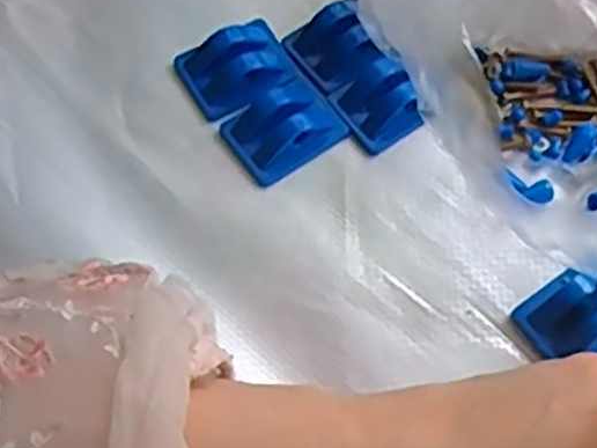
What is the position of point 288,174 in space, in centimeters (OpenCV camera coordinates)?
(-0.3, -2.0, 36.3)

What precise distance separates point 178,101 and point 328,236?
89 mm

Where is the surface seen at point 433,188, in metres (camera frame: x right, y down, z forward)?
(0.056, -0.014, 0.358)

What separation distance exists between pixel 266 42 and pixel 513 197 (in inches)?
4.94

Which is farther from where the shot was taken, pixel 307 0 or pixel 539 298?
pixel 307 0

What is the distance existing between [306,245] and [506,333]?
8.6cm

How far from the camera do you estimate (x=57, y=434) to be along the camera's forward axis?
0.238 meters

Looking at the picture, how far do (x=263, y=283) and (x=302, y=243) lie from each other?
0.023 m

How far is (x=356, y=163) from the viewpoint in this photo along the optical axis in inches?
14.42

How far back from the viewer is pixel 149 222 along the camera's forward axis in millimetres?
355

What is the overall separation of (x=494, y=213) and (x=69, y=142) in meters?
0.176

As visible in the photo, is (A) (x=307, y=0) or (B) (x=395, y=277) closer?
(B) (x=395, y=277)

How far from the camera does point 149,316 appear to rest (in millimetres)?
257

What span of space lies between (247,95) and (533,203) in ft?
0.412

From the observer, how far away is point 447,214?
0.353m

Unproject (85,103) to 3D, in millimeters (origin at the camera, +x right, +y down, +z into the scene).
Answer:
(-88, -49, 378)

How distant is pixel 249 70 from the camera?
371 millimetres

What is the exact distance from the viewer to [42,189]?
0.361 m

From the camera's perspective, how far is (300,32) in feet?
1.270

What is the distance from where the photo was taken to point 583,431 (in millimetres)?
249

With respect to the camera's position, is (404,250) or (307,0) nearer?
(404,250)
